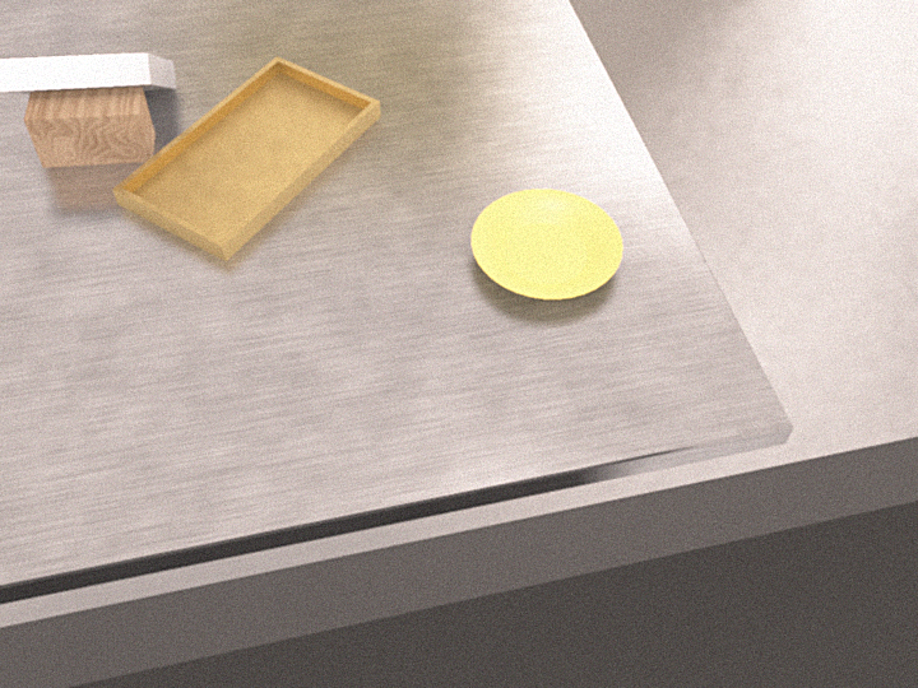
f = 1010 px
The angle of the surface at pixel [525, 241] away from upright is 90 deg.
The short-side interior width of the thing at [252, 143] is 130mm.
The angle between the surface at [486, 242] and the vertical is 60 deg.
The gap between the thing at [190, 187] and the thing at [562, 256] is 183mm.
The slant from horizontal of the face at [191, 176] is 0 deg.
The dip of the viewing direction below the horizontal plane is 52 deg.
